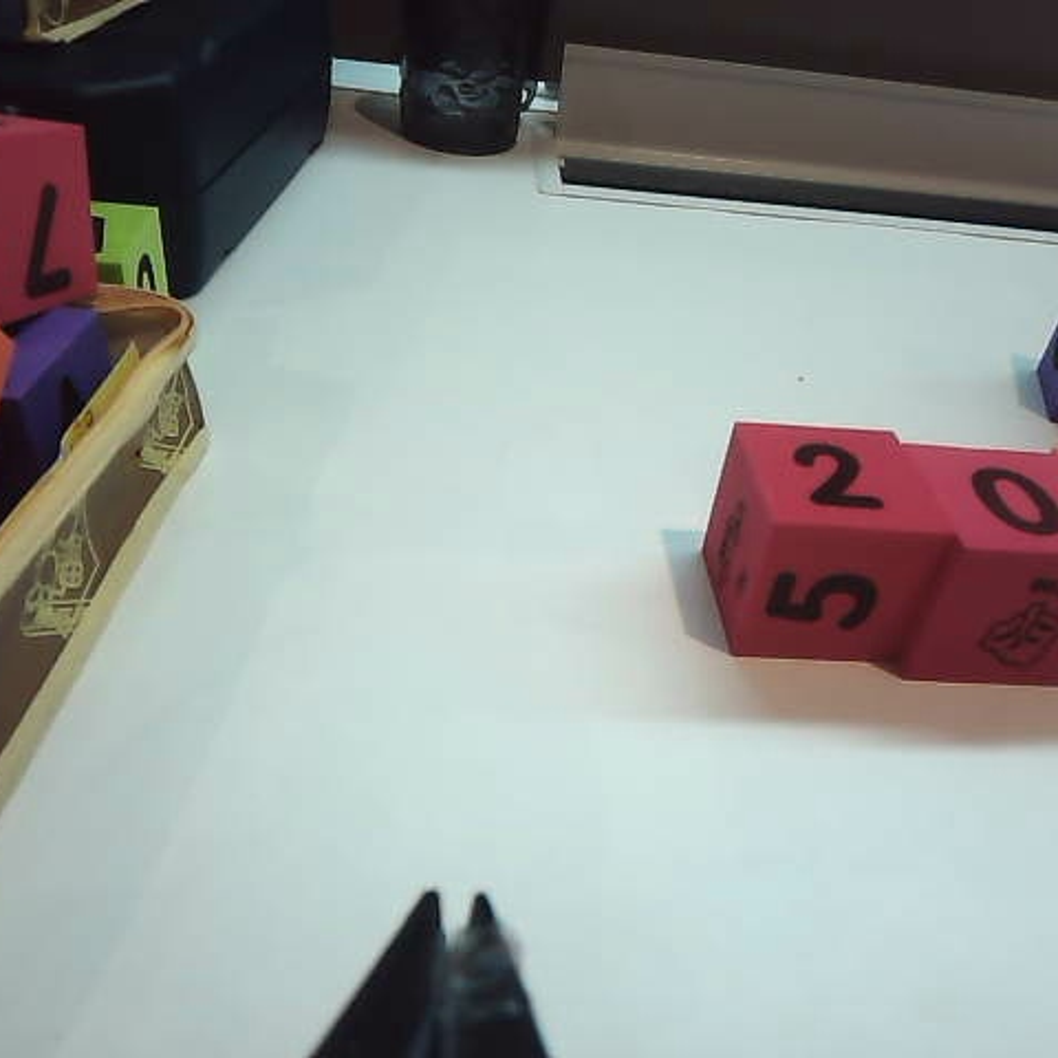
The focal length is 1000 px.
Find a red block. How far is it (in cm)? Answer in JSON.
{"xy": [1039, 563], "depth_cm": 27.0}
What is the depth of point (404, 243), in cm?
49.5
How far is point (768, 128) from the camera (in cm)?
65.8
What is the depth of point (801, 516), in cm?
26.7
